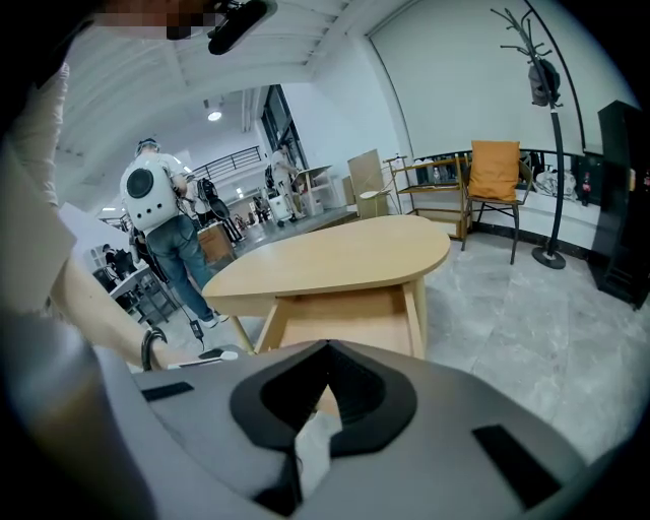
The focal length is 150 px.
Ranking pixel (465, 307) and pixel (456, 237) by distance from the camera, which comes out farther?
pixel (456, 237)
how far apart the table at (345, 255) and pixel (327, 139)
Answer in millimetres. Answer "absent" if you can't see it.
2840
